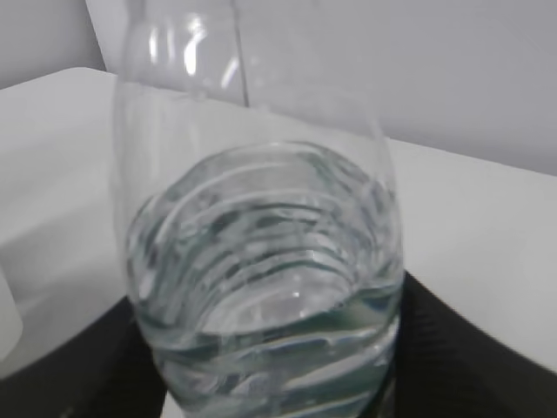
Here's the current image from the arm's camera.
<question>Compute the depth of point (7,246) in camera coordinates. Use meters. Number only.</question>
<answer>0.315</answer>
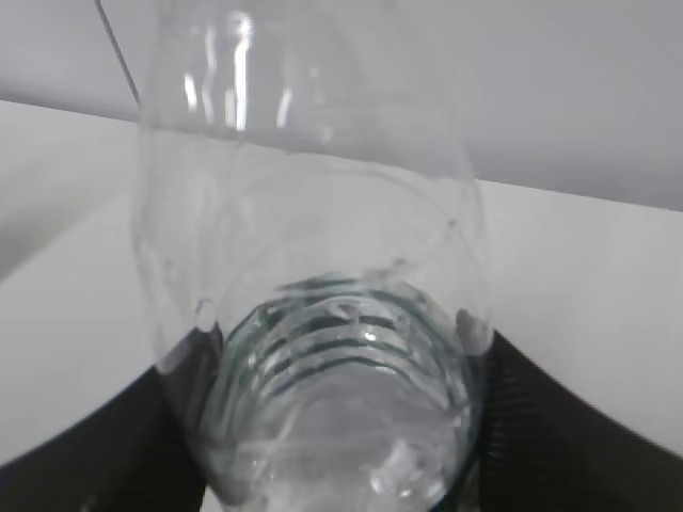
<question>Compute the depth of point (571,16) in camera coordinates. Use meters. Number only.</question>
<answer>0.240</answer>
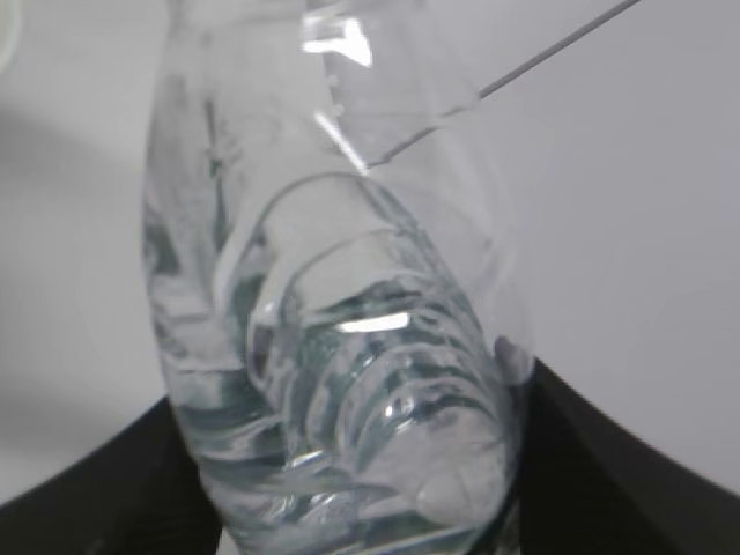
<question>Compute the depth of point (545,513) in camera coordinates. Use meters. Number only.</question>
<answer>0.092</answer>
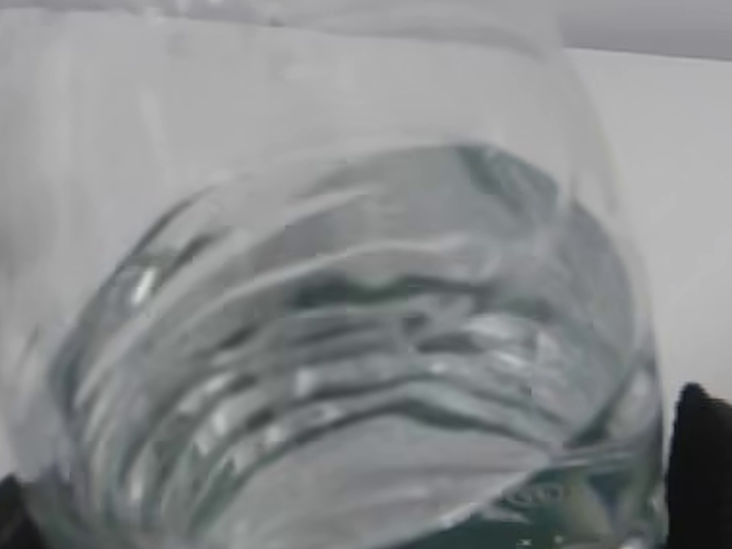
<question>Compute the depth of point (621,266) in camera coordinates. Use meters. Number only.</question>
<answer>0.261</answer>
